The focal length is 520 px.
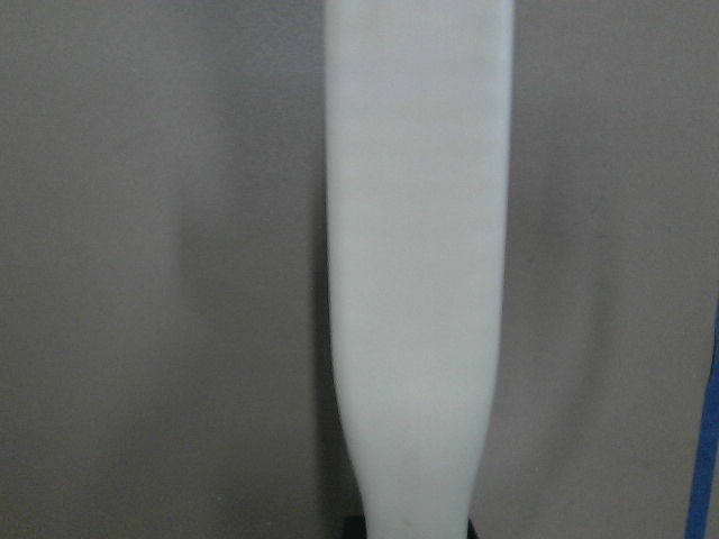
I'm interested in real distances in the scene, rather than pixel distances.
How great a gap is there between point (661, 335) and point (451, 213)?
0.183 m

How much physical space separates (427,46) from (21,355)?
0.220 metres

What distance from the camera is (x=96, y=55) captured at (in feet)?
0.694

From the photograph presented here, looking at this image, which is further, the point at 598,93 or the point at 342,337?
the point at 598,93

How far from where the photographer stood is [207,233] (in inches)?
8.77

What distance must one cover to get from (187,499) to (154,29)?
0.205 metres

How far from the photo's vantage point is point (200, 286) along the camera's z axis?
0.226 meters

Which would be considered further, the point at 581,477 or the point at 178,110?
the point at 581,477

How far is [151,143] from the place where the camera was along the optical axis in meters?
0.217

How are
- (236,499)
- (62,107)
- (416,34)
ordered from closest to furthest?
(416,34), (62,107), (236,499)

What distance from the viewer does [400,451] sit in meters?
0.110

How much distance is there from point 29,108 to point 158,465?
0.535ft

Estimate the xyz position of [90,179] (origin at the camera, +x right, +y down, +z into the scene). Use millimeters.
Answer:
(-114, -37, 218)

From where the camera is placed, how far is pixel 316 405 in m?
0.234

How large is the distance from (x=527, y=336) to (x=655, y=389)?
66 millimetres

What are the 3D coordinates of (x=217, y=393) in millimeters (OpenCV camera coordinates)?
(-64, 56, 232)

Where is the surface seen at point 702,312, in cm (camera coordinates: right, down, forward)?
(15.5, 2.0, 23.6)

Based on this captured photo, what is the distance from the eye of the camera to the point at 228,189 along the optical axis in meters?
0.221

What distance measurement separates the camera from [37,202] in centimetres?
21.9

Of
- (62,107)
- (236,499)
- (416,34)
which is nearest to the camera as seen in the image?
(416,34)

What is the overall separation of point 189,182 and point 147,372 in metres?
0.086

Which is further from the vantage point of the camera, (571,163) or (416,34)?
(571,163)

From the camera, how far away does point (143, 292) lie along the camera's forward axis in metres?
0.225
